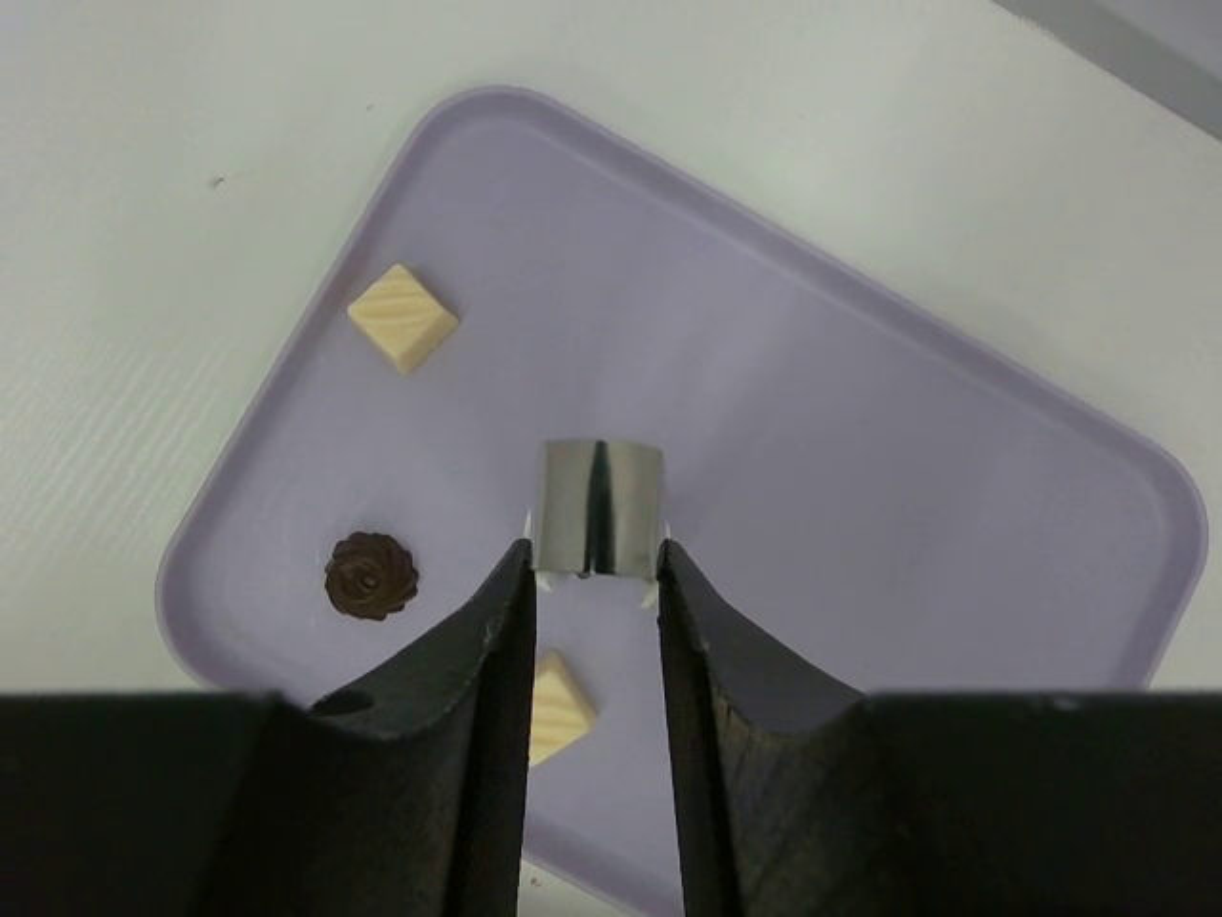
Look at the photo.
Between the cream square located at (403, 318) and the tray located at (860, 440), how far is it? 0.160 m
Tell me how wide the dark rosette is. 0.028 m
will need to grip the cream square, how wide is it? 0.029 m
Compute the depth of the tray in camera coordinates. 0.260 m
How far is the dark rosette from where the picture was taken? 0.237 m
